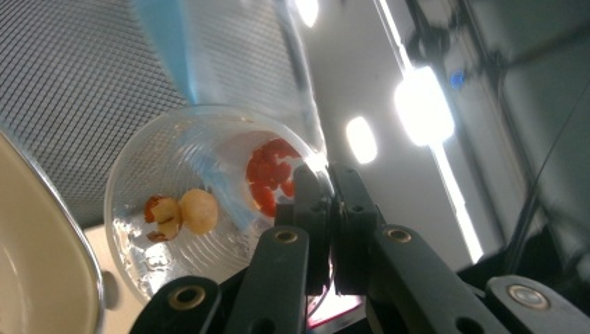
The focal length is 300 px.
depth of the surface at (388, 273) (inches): 2.5
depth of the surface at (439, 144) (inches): 102.2
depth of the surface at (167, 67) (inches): 6.2
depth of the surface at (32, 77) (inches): 6.7
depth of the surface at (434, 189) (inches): 109.0
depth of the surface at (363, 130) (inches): 118.5
